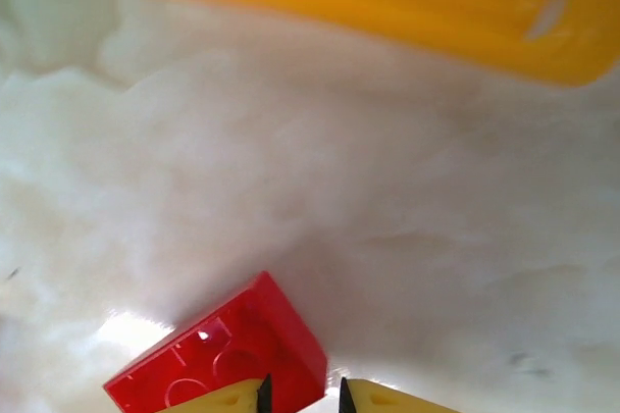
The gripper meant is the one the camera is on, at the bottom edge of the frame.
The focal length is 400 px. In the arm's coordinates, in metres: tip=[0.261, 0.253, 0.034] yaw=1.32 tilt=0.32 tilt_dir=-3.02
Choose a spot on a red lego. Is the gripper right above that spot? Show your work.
Red lego: pixel (221, 354)
Where the gripper would land: (309, 378)
Error right in the image ≈ -0.022 m
Error up in the image ≈ 0.006 m
Image right, in the arm's axes = (cos(yaw), sin(yaw)) = (cos(1.32), sin(1.32)) = (0.248, 0.969)
Image up, in the arm's axes = (-sin(yaw), cos(yaw)) = (-0.969, 0.248)
Move = error right · image right + error up · image up = -0.022 · (0.248, 0.969) + 0.006 · (-0.969, 0.248) = (-0.011, -0.020) m
New position = tip + move = (0.261, 0.253) + (-0.011, -0.020) = (0.250, 0.233) m
Distance to move = √((-0.011)² + (-0.020)²) = 0.023 m
Lined up (within 0.02 m)? 0.023 ≥ 0.02, so no
